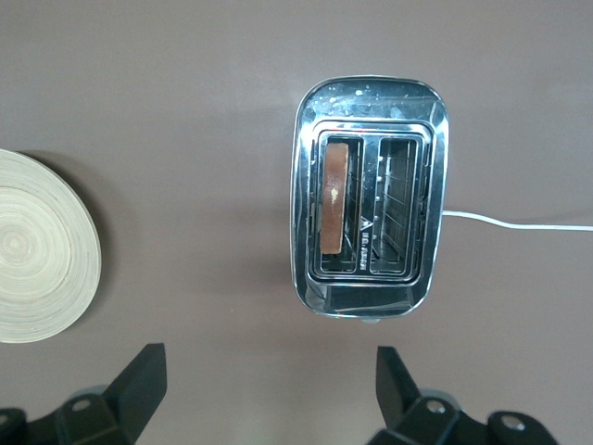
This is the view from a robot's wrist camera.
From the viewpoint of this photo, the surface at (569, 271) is 564 millimetres away.
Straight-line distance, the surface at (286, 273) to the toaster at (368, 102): 312 millimetres.
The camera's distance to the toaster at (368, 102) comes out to 343 millimetres.
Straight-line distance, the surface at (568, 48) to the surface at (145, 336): 776 millimetres.
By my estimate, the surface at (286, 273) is 572 millimetres from the camera.
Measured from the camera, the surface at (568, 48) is 497 millimetres away.
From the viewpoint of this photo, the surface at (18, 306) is 577 millimetres away.
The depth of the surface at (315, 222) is 372 millimetres.
